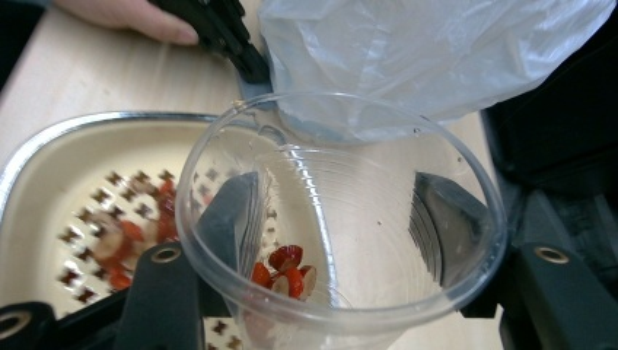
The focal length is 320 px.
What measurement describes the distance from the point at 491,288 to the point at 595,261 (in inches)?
91.83

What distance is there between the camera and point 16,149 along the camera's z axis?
0.762 ft

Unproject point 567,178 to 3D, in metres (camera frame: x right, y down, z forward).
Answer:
(1.253, 0.019, 1.520)

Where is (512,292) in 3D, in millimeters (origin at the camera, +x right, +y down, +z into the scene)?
(45, 26, 70)

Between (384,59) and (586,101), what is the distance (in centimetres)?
156.1

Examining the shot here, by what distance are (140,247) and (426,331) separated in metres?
0.311

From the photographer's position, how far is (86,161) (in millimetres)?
153

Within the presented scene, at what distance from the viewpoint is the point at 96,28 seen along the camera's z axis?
29.5 cm

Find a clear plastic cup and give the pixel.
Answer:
(343, 241)

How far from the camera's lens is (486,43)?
0.675 ft

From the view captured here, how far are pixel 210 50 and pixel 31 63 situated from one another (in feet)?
0.471

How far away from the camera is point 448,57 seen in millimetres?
205

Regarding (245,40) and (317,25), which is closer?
(317,25)

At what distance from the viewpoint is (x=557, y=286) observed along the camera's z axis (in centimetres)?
5.9

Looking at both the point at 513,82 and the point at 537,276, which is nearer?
the point at 537,276

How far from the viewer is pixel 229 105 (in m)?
0.330

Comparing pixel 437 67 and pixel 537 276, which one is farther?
pixel 437 67

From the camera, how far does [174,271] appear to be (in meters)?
0.064
